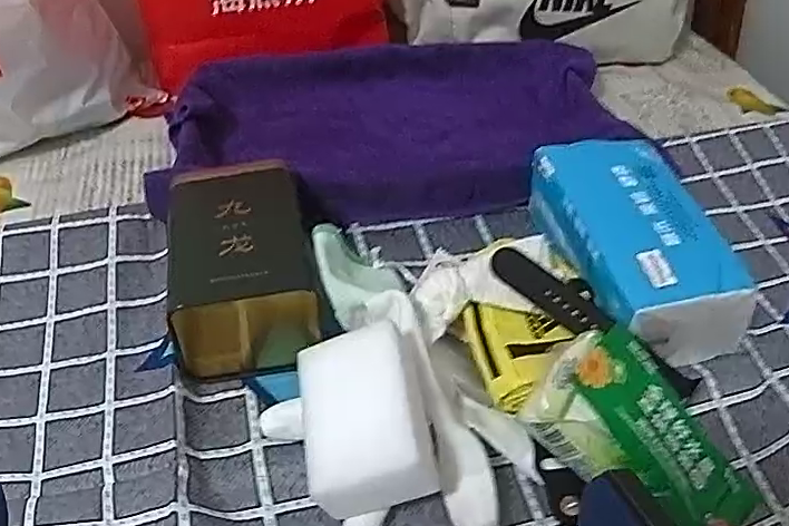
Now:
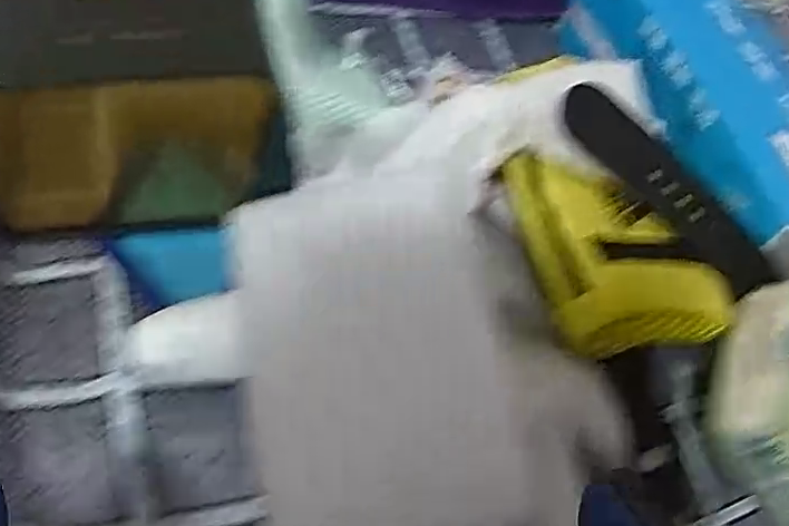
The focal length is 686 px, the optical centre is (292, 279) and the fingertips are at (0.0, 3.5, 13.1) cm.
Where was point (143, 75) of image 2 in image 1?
[255, 295]
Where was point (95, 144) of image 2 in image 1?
[238, 330]
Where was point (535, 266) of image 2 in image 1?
[476, 365]
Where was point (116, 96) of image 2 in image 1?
[243, 306]
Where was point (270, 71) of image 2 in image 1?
[320, 284]
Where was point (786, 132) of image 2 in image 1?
[650, 249]
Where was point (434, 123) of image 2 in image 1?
[408, 297]
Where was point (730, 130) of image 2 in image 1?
[606, 260]
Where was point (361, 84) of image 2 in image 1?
[383, 277]
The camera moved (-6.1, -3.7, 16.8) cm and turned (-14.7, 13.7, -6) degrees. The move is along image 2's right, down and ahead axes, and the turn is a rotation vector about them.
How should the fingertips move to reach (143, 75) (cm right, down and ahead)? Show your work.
Same point in image 1: (255, 295)
Lens distortion: too large to triangulate
Estimated depth: about 15.1 cm
Right of the camera: about -3.5 cm
Down from the camera: about -4.7 cm
Offset = (right, down, depth) - fingertips = (-3.5, -4.7, 15.1) - (0.0, 3.5, 13.1) = (-3.5, -8.2, 2.0) cm
Between the fingers? no
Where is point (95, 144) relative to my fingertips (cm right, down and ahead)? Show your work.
Same point in image 1: (238, 330)
Lens distortion: too large to triangulate
Estimated depth: about 16.4 cm
Right of the camera: about -4.9 cm
Down from the camera: about -3.4 cm
Offset = (right, down, depth) - fingertips = (-4.9, -3.4, 16.4) - (0.0, 3.5, 13.1) = (-4.9, -6.9, 3.3) cm
Between the fingers? no
